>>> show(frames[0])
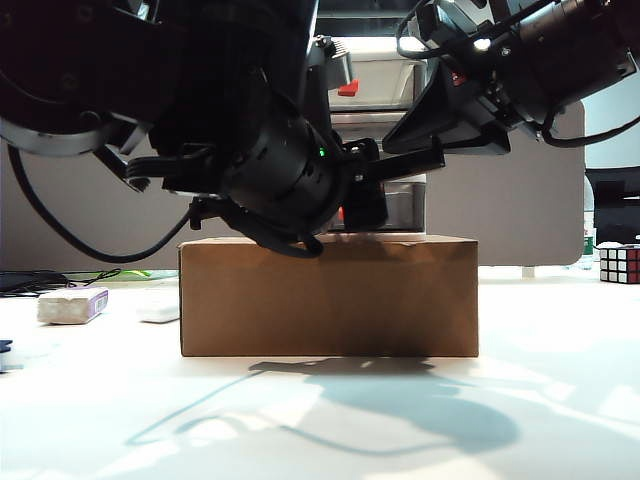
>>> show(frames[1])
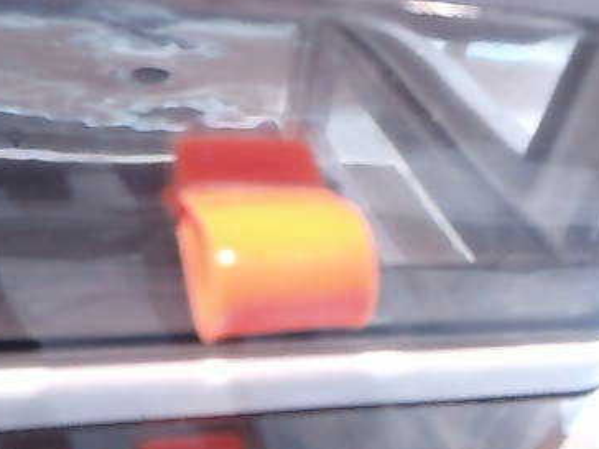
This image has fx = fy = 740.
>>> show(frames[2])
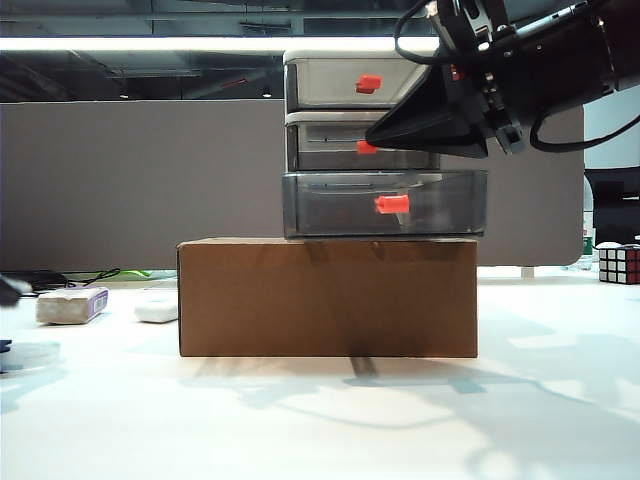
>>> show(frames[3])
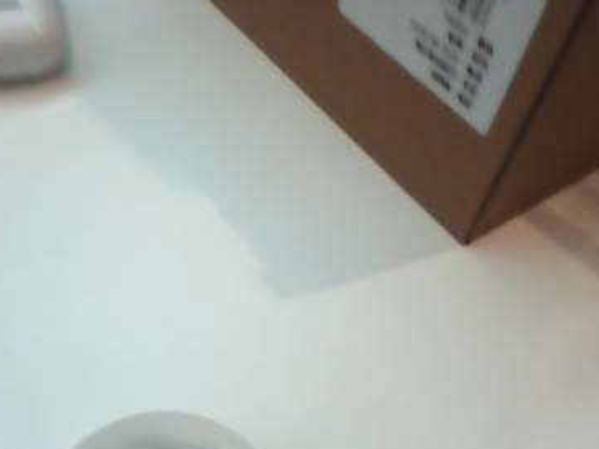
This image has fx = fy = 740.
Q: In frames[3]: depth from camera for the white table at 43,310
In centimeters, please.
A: 17.8 centimeters
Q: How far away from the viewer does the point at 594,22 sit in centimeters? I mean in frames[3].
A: 15.6 centimeters
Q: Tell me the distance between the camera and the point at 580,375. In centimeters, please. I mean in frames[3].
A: 18.7 centimeters
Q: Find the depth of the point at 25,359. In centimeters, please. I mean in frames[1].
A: 10.2 centimeters
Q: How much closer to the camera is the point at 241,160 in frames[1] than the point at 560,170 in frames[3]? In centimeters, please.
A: 11.4 centimeters
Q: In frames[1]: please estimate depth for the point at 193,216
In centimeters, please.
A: 9.0 centimeters
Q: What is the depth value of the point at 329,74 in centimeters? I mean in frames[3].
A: 22.3 centimeters
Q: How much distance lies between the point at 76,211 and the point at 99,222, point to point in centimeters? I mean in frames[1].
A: 0.4 centimeters
